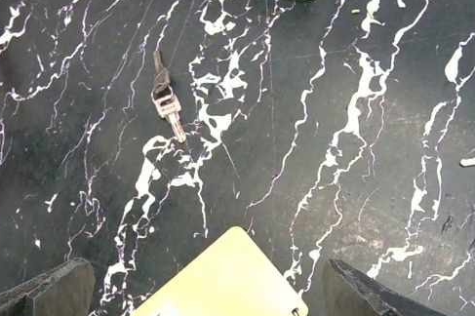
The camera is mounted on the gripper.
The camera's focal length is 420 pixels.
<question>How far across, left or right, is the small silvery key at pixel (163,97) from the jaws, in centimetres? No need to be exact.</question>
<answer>4 cm left, approximately.</answer>
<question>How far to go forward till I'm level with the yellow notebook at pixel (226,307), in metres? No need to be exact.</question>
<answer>Around 0.06 m to go.</answer>
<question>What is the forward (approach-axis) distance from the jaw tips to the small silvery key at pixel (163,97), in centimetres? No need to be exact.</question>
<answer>Close to 21 cm.</answer>
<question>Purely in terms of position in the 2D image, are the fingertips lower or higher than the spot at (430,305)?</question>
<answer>In the 2D image, the fingertips appear higher than the spot at (430,305).</answer>
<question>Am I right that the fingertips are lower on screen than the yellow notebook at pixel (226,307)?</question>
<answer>No.</answer>
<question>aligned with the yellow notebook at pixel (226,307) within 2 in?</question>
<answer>No</answer>
